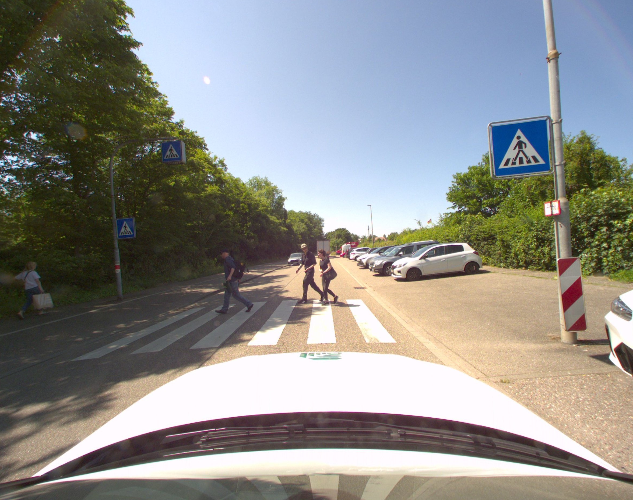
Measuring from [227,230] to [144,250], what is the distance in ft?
41.9

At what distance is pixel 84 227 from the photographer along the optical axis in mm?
11316

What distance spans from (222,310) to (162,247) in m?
14.8

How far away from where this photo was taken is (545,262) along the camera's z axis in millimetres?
9774

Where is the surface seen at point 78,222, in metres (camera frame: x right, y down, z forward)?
(-9.30, -1.06, 10.24)

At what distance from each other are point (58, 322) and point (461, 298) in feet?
35.5

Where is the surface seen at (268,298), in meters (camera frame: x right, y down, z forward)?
(-1.69, 1.65, 9.08)

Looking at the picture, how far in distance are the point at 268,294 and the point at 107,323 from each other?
477cm

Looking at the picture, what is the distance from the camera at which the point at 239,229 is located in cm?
3449

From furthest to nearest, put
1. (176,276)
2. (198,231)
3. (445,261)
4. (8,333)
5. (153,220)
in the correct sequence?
(198,231), (176,276), (153,220), (445,261), (8,333)

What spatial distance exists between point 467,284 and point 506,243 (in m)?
4.53

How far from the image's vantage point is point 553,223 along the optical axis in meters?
9.55

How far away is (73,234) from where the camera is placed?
10.3 metres

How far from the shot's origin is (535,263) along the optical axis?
10477mm

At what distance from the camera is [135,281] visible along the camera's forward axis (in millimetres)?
13878

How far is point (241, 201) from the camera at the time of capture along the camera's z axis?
32.5 m

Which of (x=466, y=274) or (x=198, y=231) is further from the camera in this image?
(x=198, y=231)

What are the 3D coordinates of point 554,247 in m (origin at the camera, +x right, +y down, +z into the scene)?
(8.59, -0.09, 9.39)

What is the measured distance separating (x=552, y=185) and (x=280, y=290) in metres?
14.4

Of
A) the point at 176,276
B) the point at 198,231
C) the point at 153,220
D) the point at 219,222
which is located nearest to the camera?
the point at 153,220

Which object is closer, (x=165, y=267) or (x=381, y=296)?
(x=381, y=296)

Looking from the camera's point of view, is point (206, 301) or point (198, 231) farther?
point (198, 231)

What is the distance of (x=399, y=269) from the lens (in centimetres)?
1157
